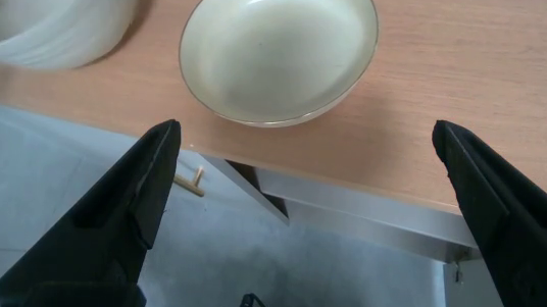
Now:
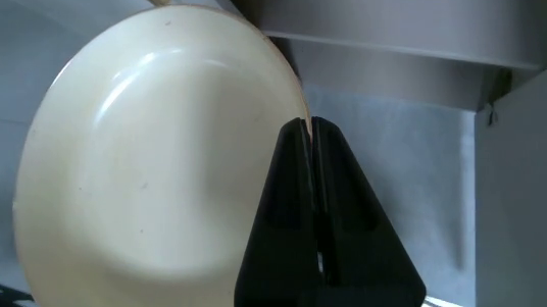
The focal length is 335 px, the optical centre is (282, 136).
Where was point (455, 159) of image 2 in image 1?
[428, 304]
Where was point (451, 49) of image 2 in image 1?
[423, 225]
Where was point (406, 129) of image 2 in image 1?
[382, 268]
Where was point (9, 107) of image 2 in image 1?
[0, 229]
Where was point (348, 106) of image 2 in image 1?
[327, 240]
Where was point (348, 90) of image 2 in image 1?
[330, 230]
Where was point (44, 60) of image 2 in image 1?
[47, 183]
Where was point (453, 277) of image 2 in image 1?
out of view
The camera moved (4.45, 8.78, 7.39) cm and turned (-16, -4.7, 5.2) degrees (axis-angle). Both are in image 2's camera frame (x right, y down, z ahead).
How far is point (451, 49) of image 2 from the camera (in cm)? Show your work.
Match in image 1: (423, 225)
Lens distortion: small
Corrected for the turn = (423, 225) rotated by (16, 4.7, -5.2) degrees = (455, 117)
Shift in y = 117 - 49 = 68 px
Pixels from centre = 117 - 136 = -19 px
Depth = (focal length * move down - pixels from centre * move ahead) / shift = (335 * 8.78 - (-19) * 7.39) / 68 = (2941.3 - (-140.41)) / 68 = 3081.71 / 68 = 45.3 cm
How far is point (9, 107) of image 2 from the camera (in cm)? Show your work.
Match in image 1: (0, 229)
Lens distortion: small
Corrected for the turn = (0, 229) rotated by (16, 4.7, -5.2) degrees = (59, 152)
Shift in x = 59 - 9 = 50 px
Pixels from centre = 59 - 282 = -223 px
Depth = (focal length * move right - pixels from centre * move ahead) / shift = (335 * 4.45 - (-223) * 7.39) / 50 = (1490.75 - (-1647.97)) / 50 = 3138.72 / 50 = 62.8 cm
